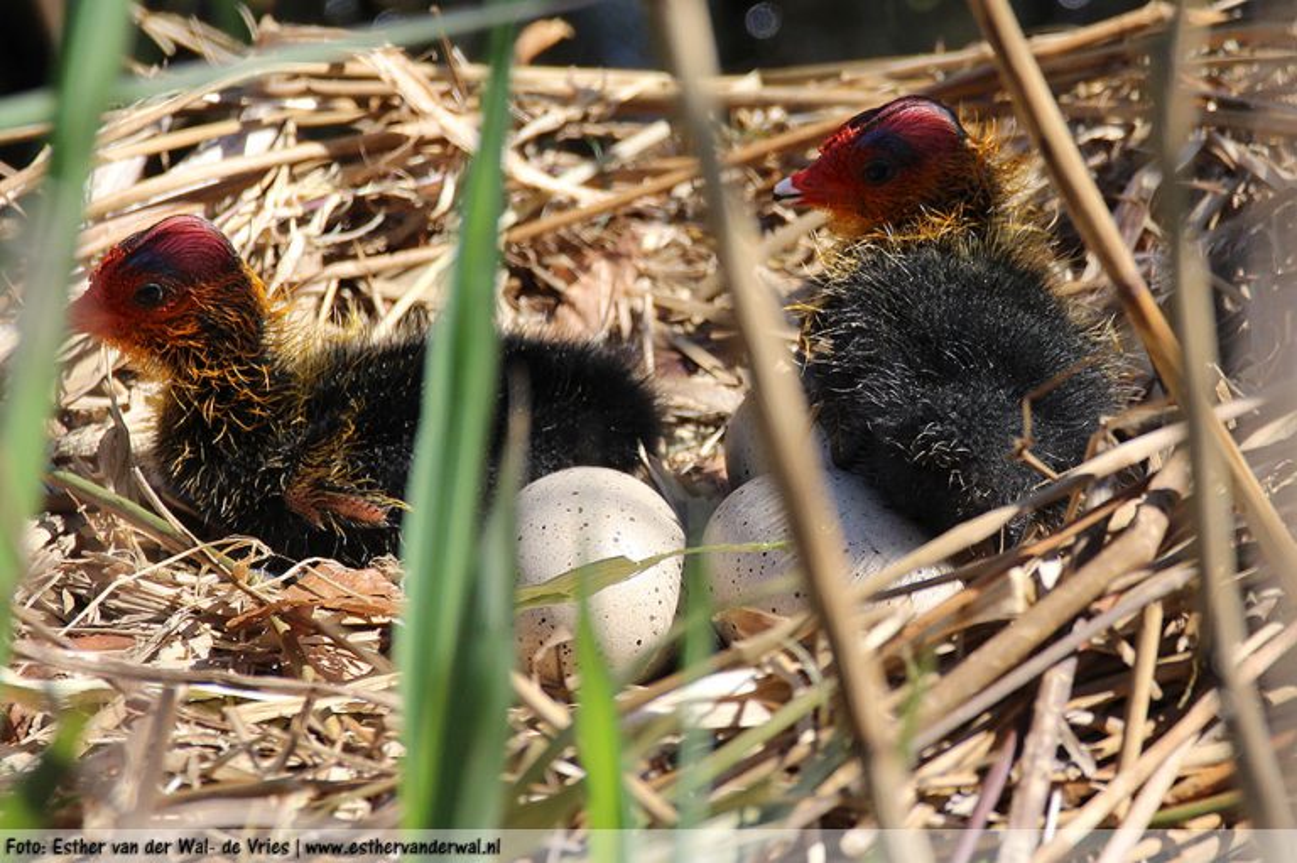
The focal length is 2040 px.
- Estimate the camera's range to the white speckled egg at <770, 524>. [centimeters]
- 42.3 cm
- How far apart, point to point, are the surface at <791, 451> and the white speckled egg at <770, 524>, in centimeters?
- 14.4 cm
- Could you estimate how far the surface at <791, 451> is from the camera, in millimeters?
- 280 mm
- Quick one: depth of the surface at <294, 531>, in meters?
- 0.481 m
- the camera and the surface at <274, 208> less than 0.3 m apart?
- No
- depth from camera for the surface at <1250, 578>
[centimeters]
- 39.4 cm
